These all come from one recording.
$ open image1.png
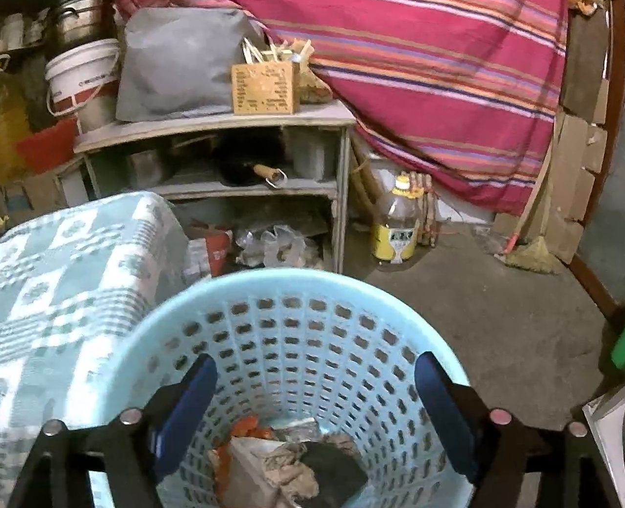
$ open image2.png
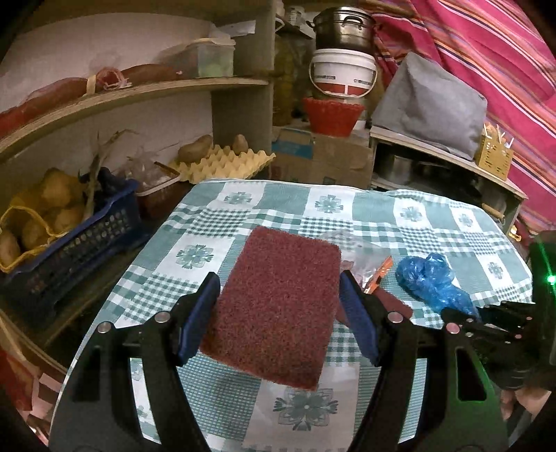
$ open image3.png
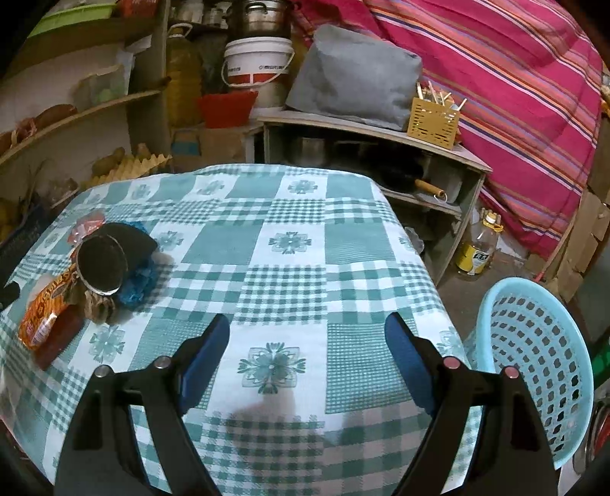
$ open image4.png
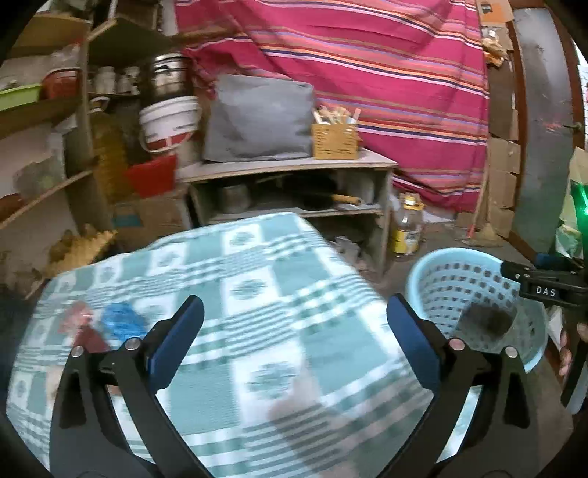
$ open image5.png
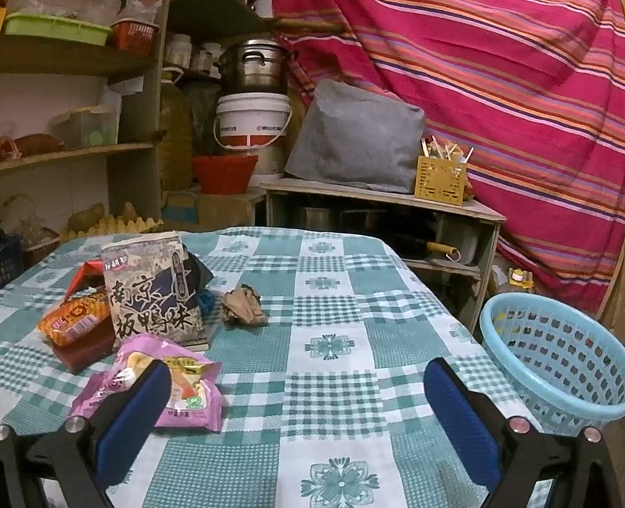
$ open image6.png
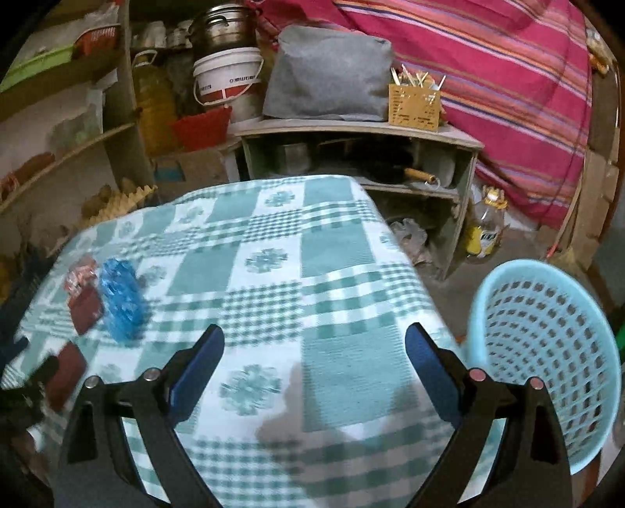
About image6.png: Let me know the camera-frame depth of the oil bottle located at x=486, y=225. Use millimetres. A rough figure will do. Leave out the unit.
834
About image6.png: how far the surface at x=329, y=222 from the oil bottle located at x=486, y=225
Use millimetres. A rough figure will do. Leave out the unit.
895
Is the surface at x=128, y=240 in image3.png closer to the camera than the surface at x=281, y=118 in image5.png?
yes
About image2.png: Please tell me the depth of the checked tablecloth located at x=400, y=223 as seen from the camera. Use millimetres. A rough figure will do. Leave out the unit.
323
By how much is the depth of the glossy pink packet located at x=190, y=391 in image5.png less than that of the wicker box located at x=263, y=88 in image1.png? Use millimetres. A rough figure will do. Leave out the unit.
434
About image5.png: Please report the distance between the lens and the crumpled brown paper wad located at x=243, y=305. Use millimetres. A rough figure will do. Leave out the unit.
305
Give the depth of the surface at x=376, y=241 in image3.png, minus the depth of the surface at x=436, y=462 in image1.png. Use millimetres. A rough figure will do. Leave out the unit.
123
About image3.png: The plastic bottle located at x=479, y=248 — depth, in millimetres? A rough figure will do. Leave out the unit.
846
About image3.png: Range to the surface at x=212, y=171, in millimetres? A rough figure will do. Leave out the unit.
400
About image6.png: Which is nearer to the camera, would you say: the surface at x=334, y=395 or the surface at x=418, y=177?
surface at x=334, y=395
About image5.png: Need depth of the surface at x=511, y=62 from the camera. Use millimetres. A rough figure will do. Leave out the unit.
904
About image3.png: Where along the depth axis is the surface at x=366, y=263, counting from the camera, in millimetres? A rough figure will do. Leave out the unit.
248
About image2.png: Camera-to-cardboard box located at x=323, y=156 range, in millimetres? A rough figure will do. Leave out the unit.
678
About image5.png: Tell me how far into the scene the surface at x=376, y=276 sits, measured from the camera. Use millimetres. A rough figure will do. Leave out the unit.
455
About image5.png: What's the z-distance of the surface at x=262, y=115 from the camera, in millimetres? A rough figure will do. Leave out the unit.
1059
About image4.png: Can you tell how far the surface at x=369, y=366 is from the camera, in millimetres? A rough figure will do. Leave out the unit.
193
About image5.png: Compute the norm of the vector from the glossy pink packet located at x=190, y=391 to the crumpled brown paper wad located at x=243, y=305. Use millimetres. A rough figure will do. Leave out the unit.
124
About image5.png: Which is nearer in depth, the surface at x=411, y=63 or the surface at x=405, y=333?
surface at x=405, y=333
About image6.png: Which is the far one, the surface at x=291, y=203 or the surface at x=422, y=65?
surface at x=422, y=65
